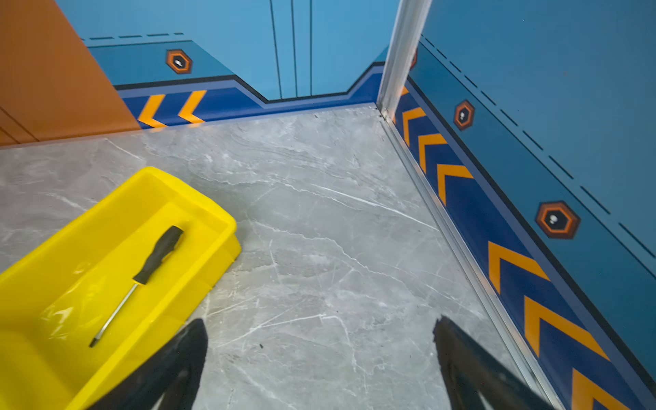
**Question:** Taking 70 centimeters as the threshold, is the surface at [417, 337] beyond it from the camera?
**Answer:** no

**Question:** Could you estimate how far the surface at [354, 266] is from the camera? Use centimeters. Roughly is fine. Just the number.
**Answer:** 35

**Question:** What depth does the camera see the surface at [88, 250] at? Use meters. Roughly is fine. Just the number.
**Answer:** 0.31

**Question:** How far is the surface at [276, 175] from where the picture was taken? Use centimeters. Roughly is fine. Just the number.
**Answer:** 44

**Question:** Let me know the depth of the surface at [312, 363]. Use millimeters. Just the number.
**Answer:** 281

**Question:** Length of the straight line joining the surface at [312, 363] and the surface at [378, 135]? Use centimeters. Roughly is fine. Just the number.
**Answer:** 42

